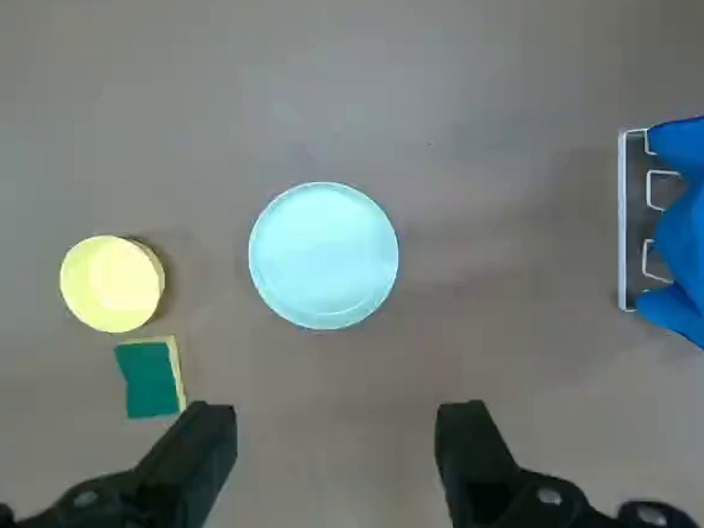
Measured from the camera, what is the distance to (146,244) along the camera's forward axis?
0.600m

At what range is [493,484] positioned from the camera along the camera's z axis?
9.7 cm

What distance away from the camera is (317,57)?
0.548m

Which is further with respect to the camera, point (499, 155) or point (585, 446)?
point (585, 446)

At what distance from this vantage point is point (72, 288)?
1.903ft

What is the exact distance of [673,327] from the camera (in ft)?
1.660

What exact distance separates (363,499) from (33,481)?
1.528ft

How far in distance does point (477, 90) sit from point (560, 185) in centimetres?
15.4

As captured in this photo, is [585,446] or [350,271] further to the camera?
[585,446]

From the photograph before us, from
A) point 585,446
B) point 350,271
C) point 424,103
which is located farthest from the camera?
point 585,446

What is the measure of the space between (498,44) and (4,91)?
58.5 cm

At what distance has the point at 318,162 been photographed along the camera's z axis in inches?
22.52

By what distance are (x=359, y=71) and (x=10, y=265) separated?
0.504m

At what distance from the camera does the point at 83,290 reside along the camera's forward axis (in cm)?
59.1

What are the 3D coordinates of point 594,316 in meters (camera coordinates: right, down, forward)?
(0.317, 0.068, 0.600)

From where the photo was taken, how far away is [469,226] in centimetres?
58.2

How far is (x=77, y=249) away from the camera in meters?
0.574

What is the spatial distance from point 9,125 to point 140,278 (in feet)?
0.775

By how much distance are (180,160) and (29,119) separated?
0.184 meters

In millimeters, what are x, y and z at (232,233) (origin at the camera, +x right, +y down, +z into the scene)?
(-149, -38, 593)

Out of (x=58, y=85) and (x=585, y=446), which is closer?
(x=58, y=85)

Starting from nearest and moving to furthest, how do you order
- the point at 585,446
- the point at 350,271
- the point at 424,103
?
the point at 424,103 < the point at 350,271 < the point at 585,446

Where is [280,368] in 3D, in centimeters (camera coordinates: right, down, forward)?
(-9.4, 13.9, 62.7)
